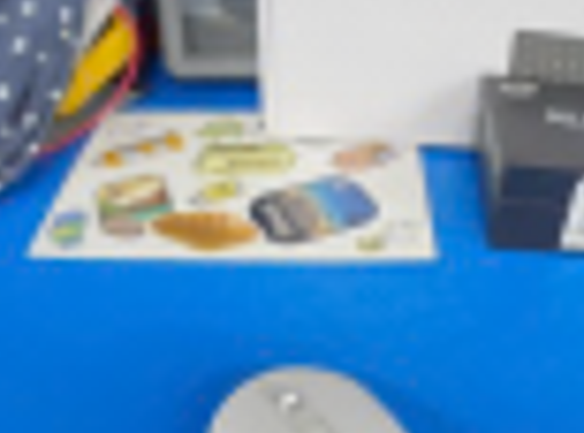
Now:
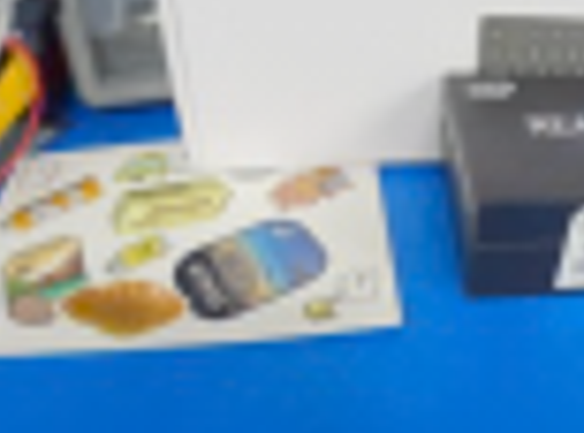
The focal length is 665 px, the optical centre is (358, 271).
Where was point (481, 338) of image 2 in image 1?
[498, 277]
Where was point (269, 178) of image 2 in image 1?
[330, 146]
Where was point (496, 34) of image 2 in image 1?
[526, 44]
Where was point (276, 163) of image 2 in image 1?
[338, 134]
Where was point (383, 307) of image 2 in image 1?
[422, 246]
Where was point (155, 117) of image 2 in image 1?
[232, 92]
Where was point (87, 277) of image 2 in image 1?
[171, 205]
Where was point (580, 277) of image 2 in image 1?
[580, 239]
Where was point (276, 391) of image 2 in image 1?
[332, 298]
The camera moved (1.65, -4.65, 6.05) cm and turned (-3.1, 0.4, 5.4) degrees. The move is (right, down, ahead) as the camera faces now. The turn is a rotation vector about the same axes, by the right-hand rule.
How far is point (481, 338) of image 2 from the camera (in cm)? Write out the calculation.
Same point in image 1: (498, 277)
Lens distortion: small
With the camera's turn undone = (498, 277) rotated by (3.1, -0.4, -5.4) degrees = (492, 228)
Parallax in y = 228 - 338 = -110 px
Pixels from centre = 228 - 271 = -43 px
Depth = (focal length * move down - pixels from centre * move ahead) / parallax = (665 * (-4.65) - (-43) * 6.05) / (-110) = (-3092.25 - (-260.15)) / (-110) = -2832.1 / (-110) = 25.7 cm
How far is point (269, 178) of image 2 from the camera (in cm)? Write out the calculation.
Same point in image 1: (330, 146)
Lens distortion: small
With the camera's turn undone = (330, 146) rotated by (3.1, -0.4, -5.4) degrees = (312, 112)
Parallax in y = 112 - 178 = -66 px
Pixels from centre = 112 - 271 = -159 px
Depth = (focal length * move down - pixels from centre * move ahead) / parallax = (665 * (-4.65) - (-159) * 6.05) / (-66) = (-3092.25 - (-961.95)) / (-66) = -2130.3 / (-66) = 32.3 cm
